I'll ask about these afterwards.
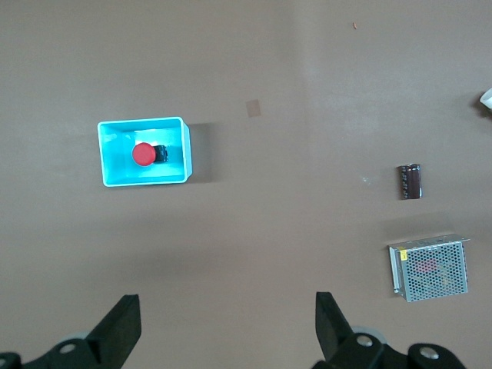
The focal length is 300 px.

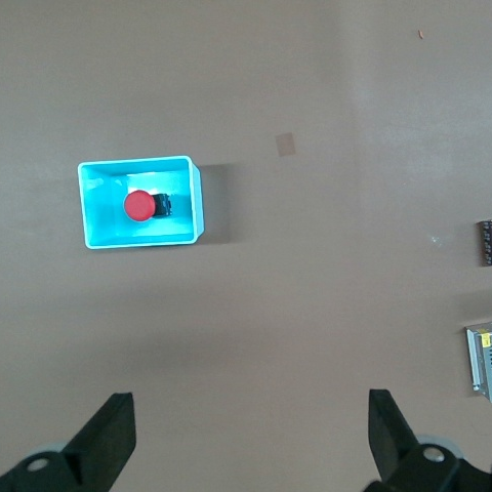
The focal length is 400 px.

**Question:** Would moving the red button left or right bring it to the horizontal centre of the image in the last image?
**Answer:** right

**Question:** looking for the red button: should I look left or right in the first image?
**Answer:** left

